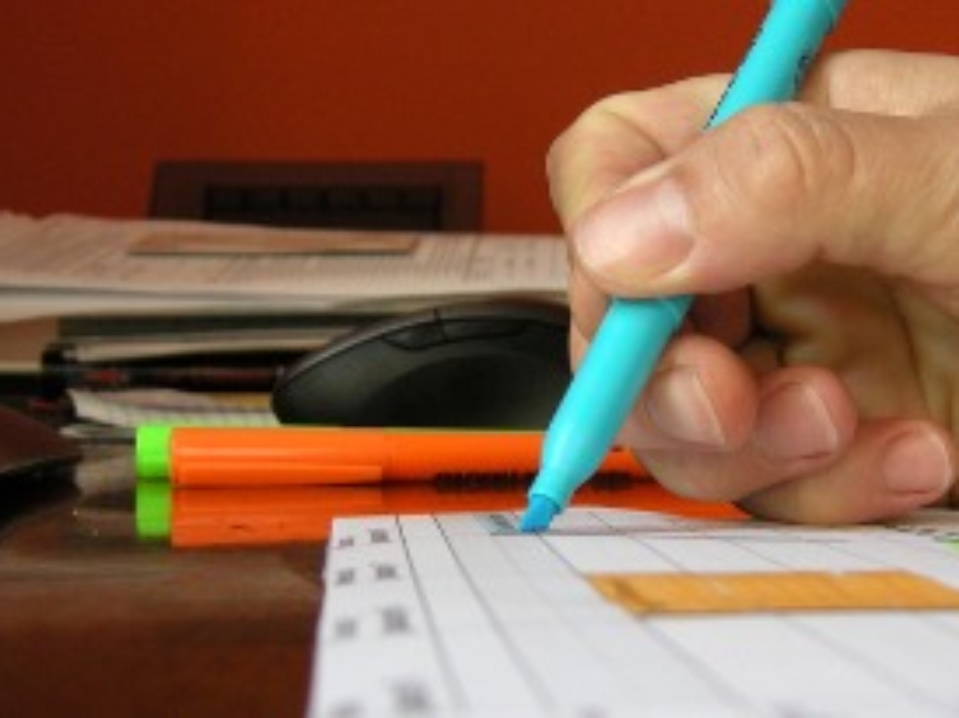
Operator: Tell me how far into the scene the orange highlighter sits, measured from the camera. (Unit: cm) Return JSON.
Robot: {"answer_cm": 48.9}
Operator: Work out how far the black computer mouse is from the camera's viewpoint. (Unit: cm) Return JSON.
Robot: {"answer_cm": 53.9}
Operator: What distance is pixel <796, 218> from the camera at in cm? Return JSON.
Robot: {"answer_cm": 40.2}
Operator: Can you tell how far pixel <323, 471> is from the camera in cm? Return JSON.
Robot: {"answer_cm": 49.0}
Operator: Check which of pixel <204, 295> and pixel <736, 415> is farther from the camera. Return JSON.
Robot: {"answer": "pixel <204, 295>"}
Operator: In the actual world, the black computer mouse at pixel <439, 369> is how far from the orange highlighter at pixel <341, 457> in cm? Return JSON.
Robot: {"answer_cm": 5.5}
